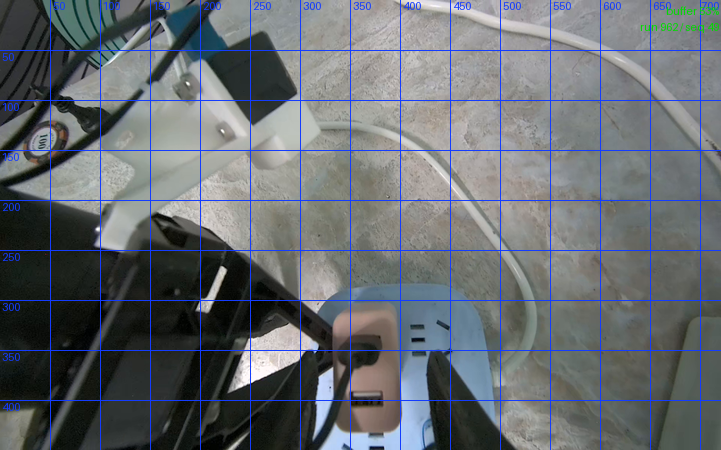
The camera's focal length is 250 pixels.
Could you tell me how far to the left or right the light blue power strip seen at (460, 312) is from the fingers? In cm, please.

5.0 cm to the right

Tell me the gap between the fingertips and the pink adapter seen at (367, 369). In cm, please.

approx. 0.2 cm

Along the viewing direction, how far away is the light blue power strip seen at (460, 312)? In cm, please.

approx. 13.8 cm

